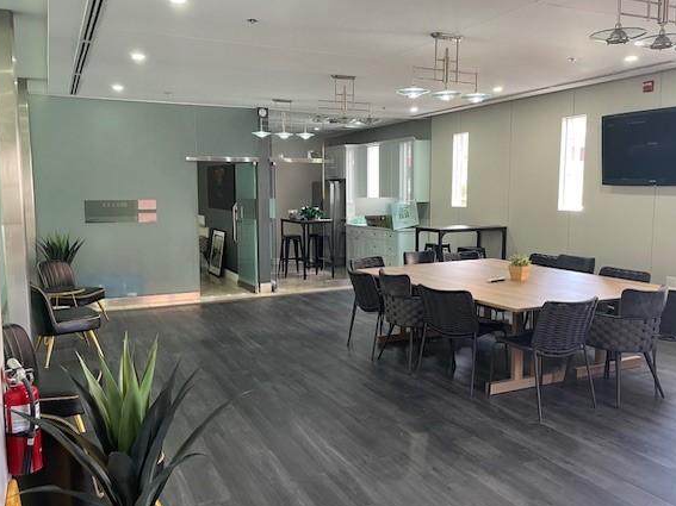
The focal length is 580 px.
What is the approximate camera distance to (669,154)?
20.0 ft

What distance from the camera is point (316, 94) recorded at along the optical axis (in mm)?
7578

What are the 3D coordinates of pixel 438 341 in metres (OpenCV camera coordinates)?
(1.05, 0.93, 6.13)

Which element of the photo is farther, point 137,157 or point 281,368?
point 137,157

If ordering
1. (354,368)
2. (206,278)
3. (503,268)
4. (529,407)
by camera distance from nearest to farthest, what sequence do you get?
1. (529,407)
2. (354,368)
3. (503,268)
4. (206,278)

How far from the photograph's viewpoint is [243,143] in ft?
28.1

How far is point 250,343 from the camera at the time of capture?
6040 mm

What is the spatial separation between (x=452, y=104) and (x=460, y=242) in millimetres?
2244

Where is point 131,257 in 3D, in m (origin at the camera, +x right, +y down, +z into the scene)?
(-2.85, 0.07, 8.01)

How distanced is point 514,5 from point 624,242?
3.82 m

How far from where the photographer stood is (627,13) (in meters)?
4.12

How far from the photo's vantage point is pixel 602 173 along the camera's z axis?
689 centimetres

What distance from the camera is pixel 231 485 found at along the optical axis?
10.2 ft

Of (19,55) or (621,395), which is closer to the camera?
(621,395)

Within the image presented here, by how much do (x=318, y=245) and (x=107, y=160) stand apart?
4.68 metres

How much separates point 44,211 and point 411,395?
5546mm

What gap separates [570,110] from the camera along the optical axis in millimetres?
7322

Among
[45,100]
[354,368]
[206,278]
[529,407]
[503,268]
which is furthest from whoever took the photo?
[206,278]

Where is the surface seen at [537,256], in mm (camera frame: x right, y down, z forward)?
(2336, 44, 6890)

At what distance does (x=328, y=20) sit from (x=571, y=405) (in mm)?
3323

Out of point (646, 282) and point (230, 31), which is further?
point (646, 282)

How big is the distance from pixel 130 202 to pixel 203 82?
2.25 m

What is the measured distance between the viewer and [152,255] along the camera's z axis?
8.11 metres
